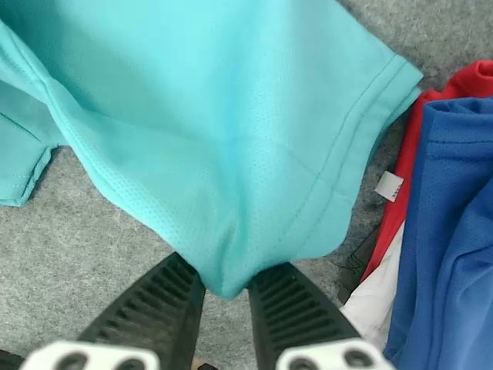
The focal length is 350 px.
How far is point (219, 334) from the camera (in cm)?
25.4
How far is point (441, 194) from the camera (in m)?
0.141
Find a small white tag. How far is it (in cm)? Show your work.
Location: (387, 188)
Edges: (384, 196), (395, 174)
Apparent size = sqrt((395 - 384)**2 + (196 - 174)**2) = 25 px
True size ~ 1.4 cm
Depth = focal length * true size / apparent size = 350 * 1.4 / 25 = 19.6 cm
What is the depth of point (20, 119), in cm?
18.5
